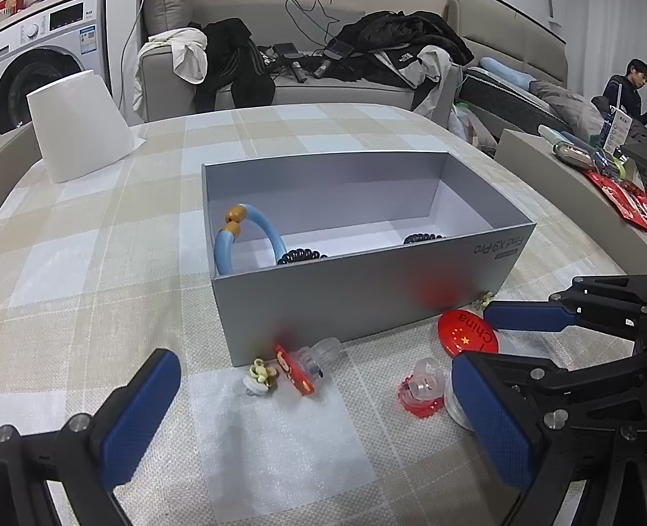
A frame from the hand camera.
What is the distance between the spot at x=240, y=36 and the spot at x=47, y=275, measured point to point? Use cm. Answer: Around 128.1 cm
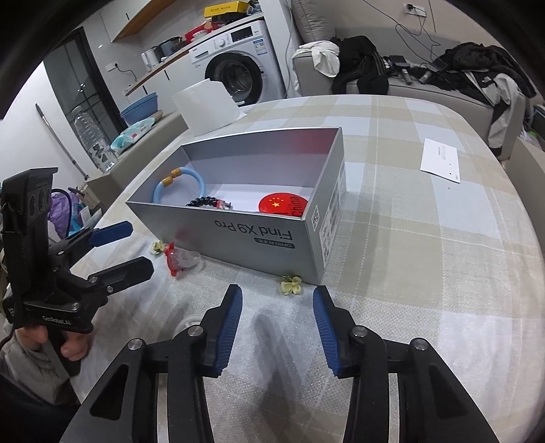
What is the distance between the spot at x=266, y=389 and the spot at x=398, y=132, measured point to point? Use cm. Answer: Around 32.4 cm
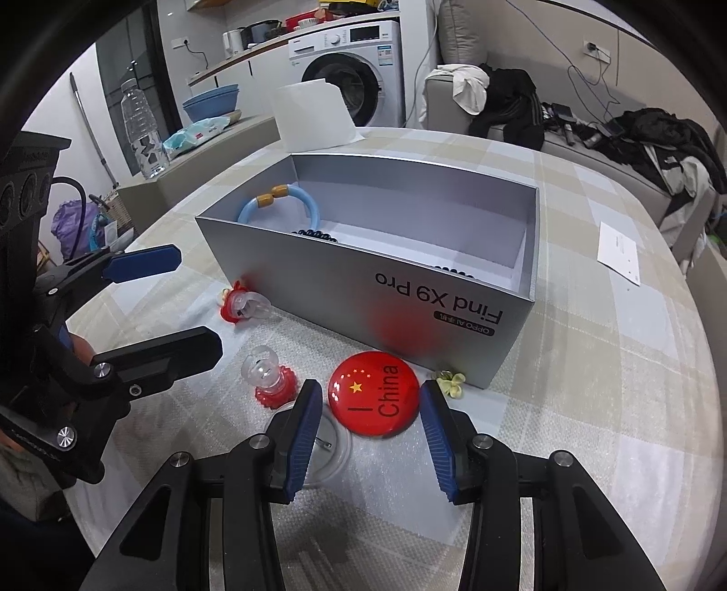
What is the distance between the spot at x=393, y=329 and the spot at x=370, y=509, measured point to point? Use cm. Answer: Around 8.0 cm
